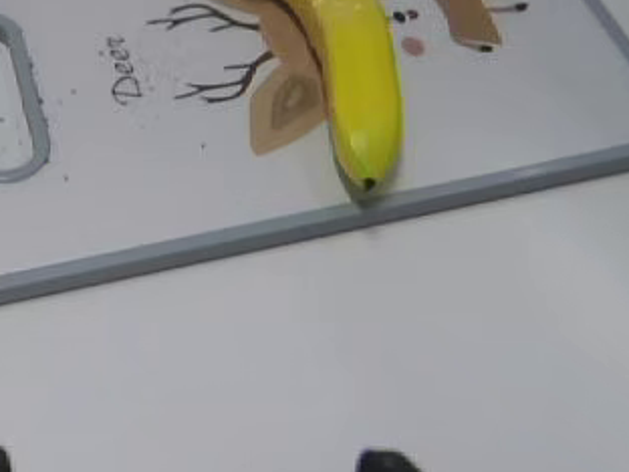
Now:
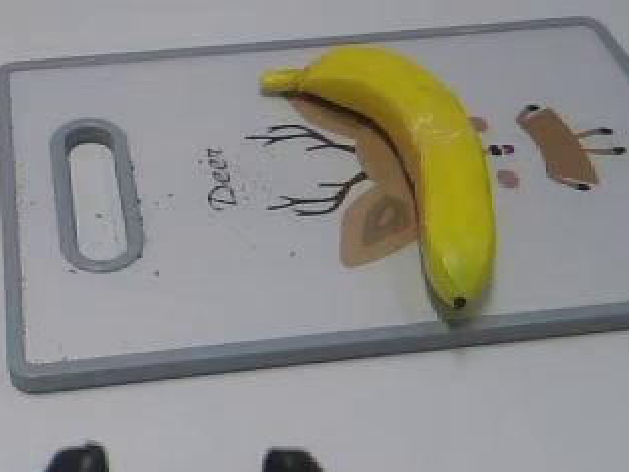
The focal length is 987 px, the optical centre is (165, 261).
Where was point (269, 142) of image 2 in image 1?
[171, 25]
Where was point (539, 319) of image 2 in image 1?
[448, 191]
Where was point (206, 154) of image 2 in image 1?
[107, 44]
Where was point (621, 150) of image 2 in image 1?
[524, 6]
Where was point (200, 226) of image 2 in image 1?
[107, 123]
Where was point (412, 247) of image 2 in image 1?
[321, 128]
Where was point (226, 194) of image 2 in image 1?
[131, 86]
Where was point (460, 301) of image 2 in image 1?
[370, 182]
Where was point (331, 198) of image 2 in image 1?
[238, 82]
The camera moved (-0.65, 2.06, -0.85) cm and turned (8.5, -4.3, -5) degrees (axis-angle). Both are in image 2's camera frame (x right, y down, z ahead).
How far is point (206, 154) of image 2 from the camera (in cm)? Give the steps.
Match in image 1: (107, 44)
Lens distortion: small
Without the rotation = (107, 44) rotated by (-8.5, 4.3, 5) degrees = (194, 193)
Shift in y = 193 - 154 = 39 px
Pixels from centre = 193 - 261 = -68 px
Depth = (focal length · move down - pixels from centre · move ahead) / shift = (987 · 2.06 - (-68) · (-0.85)) / 39 = (2033.22 - 57.8) / 39 = 1975.42 / 39 = 50.7 cm
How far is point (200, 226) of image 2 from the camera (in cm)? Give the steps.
Match in image 1: (107, 123)
Lens distortion: small
Without the rotation = (107, 123) rotated by (-8.5, 4.3, 5) degrees = (187, 269)
Shift in y = 269 - 226 = 43 px
Pixels from centre = 269 - 261 = 8 px
Depth = (focal length · move down - pixels from centre · move ahead) / shift = (987 · 2.06 - 8 · (-0.85)) / 43 = (2033.22 - (-6.8)) / 43 = 2040.02 / 43 = 47.4 cm
